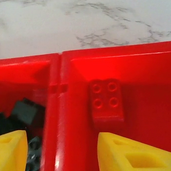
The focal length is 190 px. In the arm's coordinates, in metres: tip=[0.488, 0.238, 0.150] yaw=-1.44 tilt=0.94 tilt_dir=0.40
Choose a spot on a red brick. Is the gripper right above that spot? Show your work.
Red brick: pixel (106, 99)
Spot straight below the gripper: (105, 153)
Error right in the picture ≈ 0.009 m
Error up in the picture ≈ 0.049 m
Picture right, in the arm's axes = (cos(yaw), sin(yaw)) = (cos(-1.44), sin(-1.44)) = (0.130, -0.991)
Picture up, in the arm's axes = (-sin(yaw), cos(yaw)) = (0.991, 0.130)
Move = error right × picture right + error up × picture up = 0.009 × (0.130, -0.991) + 0.049 × (0.991, 0.130) = (0.050, -0.003) m
Target = tip + move = (0.488, 0.238) + (0.050, -0.003) = (0.538, 0.235) m
Distance to move = √(0.050² + (-0.003)²) = 0.050 m
Lined up (within 0.02 m)? 0.050 ≥ 0.02, so no
